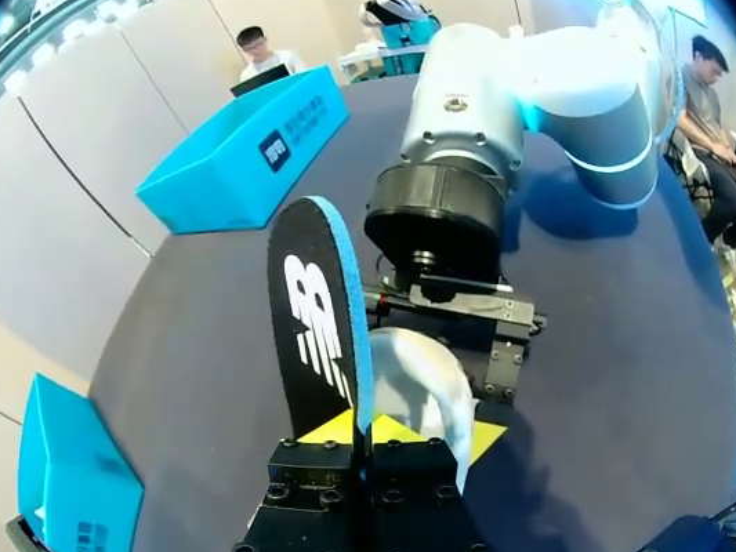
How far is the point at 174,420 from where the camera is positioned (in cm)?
26.1

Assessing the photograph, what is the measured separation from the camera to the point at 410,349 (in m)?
0.119

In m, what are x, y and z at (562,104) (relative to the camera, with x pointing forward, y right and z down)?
(0.145, 0.136, -0.125)

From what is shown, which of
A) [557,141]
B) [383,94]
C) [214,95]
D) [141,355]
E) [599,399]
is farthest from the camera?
[214,95]

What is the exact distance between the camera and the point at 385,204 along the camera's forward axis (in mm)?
126

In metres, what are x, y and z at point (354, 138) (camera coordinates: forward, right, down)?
(0.507, -0.025, -0.259)

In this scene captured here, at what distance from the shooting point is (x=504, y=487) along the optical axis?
0.149 meters

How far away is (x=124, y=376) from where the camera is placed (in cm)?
33.4

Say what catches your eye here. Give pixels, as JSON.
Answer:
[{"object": "upright insole", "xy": [314, 319]}]

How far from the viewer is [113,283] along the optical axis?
114.9 centimetres

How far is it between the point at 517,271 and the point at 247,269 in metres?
0.324

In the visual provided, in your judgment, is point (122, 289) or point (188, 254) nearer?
point (188, 254)

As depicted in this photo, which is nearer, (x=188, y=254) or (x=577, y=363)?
(x=577, y=363)

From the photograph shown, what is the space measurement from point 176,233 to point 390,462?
63.5 centimetres

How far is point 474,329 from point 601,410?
13.3 centimetres

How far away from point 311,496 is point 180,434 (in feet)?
0.971

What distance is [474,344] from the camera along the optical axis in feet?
0.734

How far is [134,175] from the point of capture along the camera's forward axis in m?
1.215
